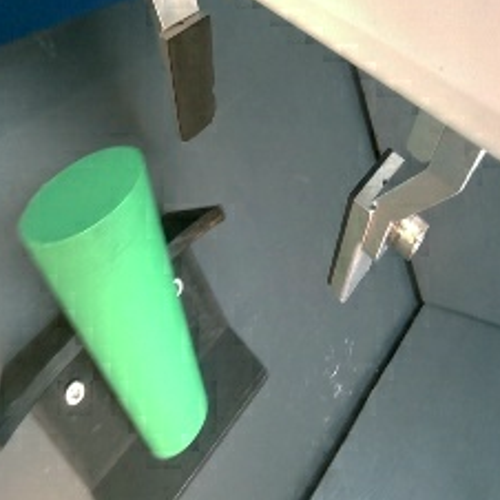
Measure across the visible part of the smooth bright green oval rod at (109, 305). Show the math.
Actual span ≈ 13.4 cm
Edges: (73, 165), (146, 443)
Span in pixels = √((146 - 73)² + (443 - 165)²) = 287 px
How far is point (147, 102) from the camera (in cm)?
22.8
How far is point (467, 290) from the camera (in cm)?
37.6
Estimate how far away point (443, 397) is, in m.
0.349
